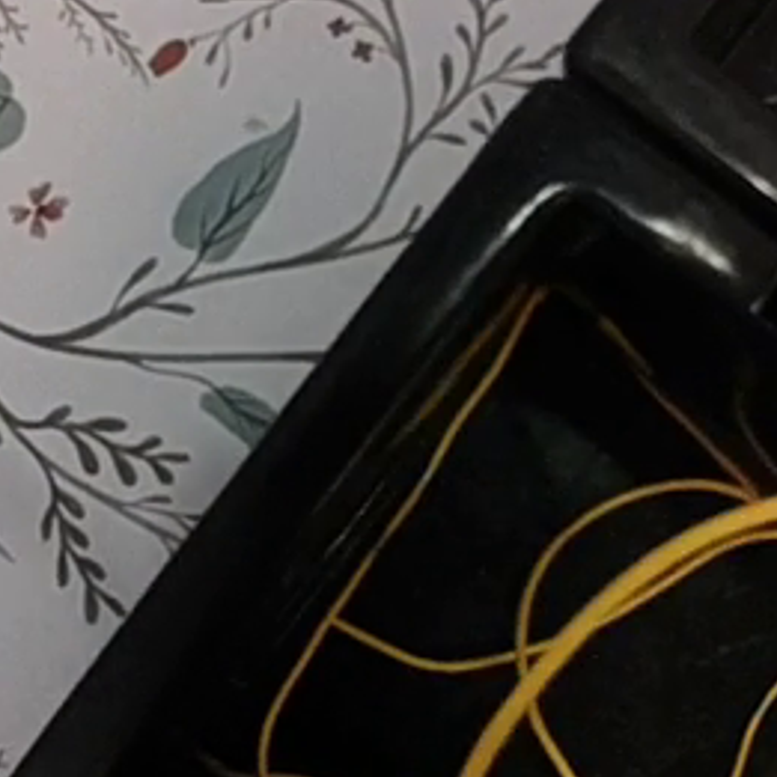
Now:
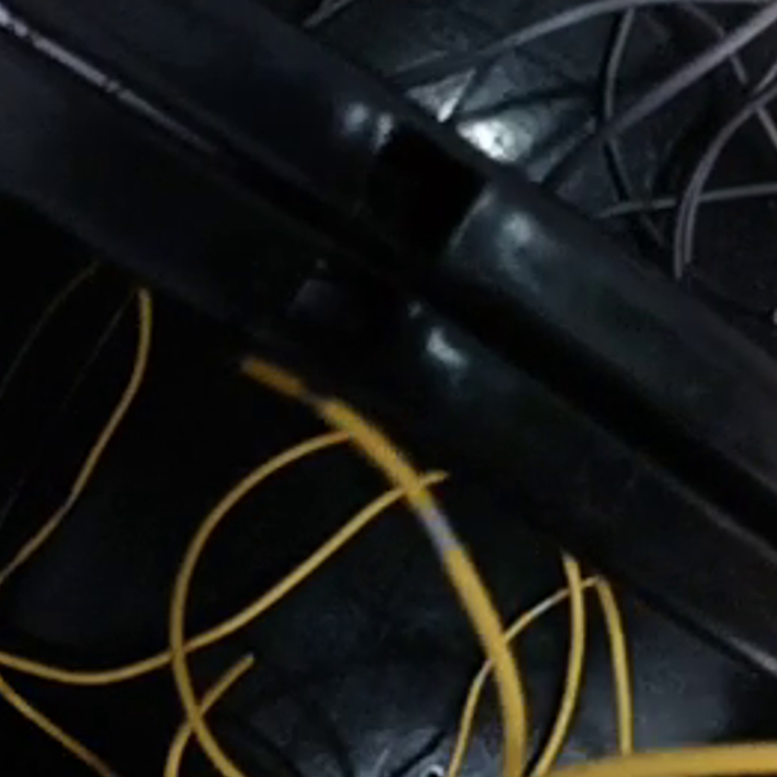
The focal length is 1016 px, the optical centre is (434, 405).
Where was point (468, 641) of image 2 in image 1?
[752, 676]
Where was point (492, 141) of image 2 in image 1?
out of view
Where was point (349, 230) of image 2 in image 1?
out of view
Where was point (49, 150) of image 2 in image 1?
[615, 174]
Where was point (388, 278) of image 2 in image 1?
out of view
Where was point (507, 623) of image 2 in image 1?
out of view
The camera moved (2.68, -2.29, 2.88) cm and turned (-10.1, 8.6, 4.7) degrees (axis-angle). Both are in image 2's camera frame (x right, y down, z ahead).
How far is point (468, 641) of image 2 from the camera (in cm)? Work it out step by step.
Same point in image 1: (752, 676)
Lens distortion: too large to triangulate
Depth by eye ≈ 15.0 cm
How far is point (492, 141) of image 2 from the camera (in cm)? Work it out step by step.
Same point in image 1: out of view, so can't triangulate
Depth by eye ≈ 14.1 cm
